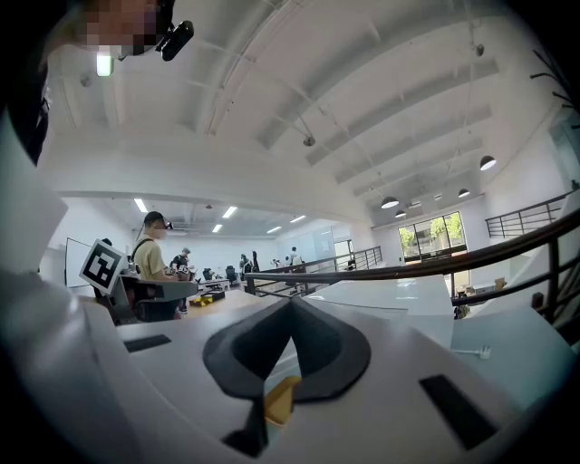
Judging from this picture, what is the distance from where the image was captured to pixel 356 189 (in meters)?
5.359

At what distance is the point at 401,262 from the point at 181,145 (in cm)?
767.9

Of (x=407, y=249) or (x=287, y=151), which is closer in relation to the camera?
(x=287, y=151)

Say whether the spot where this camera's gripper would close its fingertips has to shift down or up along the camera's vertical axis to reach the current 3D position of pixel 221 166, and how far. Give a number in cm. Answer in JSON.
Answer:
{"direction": "up", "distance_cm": 116.1}

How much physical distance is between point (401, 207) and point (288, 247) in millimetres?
5249

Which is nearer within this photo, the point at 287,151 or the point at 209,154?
the point at 209,154

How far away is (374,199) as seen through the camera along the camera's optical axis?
223.82 inches

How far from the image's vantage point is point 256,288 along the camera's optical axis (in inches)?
79.52

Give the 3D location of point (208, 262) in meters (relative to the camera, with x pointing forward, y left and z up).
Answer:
(5.213, 3.545, -1.376)

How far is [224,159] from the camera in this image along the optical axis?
2.156 metres

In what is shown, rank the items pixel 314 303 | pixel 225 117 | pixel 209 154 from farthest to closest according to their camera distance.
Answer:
pixel 209 154, pixel 225 117, pixel 314 303

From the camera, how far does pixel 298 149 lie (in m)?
3.248

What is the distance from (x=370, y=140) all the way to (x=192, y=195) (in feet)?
13.815

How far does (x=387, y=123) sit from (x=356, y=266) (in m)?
4.570

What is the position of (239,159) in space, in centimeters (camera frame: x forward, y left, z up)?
(236.6, 101.0, 134.4)

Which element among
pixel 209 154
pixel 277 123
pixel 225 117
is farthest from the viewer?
pixel 277 123

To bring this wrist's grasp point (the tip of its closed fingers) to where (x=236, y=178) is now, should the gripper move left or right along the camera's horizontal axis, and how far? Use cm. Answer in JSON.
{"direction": "left", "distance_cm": 99.6}

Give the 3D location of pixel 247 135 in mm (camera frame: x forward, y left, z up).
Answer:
(2483, 941, 1998)

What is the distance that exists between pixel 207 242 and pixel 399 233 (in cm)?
831.7

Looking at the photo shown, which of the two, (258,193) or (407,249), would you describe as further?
(407,249)

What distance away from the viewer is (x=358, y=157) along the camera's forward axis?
12.018 ft

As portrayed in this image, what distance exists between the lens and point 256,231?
5.743 metres

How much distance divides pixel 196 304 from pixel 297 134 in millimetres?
3540

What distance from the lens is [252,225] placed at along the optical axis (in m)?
5.624

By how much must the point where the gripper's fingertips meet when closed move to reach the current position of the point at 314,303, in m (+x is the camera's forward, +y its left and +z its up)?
(0.342, -0.087, -0.206)

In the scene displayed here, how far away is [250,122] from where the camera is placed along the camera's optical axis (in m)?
2.195

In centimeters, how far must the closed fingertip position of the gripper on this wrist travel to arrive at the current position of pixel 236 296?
191.8
